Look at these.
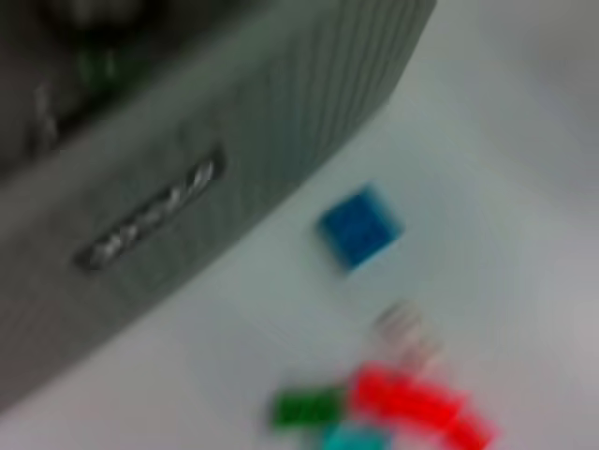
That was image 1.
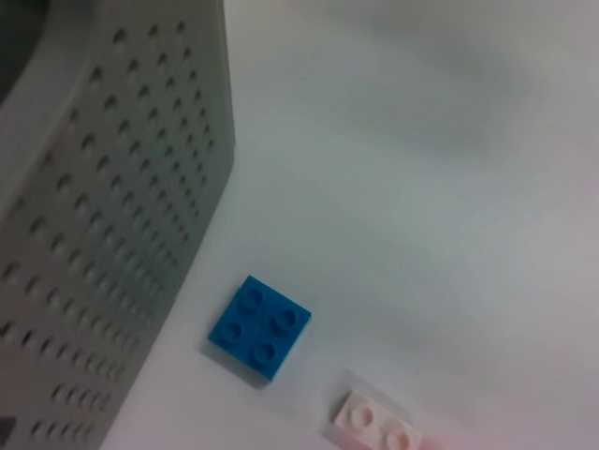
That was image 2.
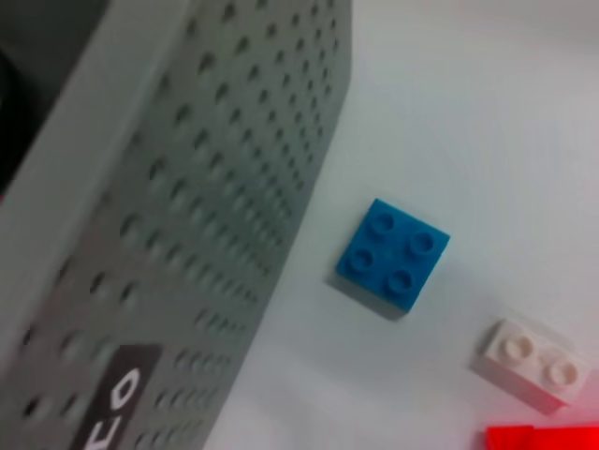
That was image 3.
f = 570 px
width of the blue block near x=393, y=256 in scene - 3 centimetres.
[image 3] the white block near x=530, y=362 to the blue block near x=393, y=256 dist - 6 centimetres.
